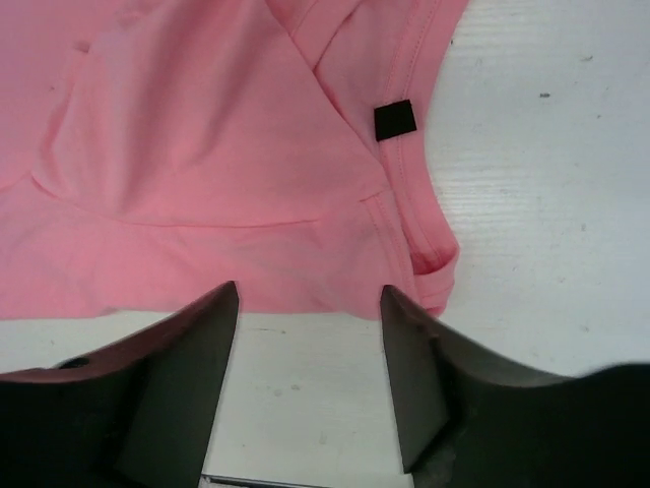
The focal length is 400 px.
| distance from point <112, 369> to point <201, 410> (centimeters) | 4.0 |
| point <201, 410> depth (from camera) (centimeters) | 10.4 |
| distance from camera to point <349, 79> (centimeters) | 19.3 |
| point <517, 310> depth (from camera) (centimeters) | 23.8 |
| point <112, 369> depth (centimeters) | 7.1 |
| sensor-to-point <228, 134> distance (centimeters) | 21.5 |
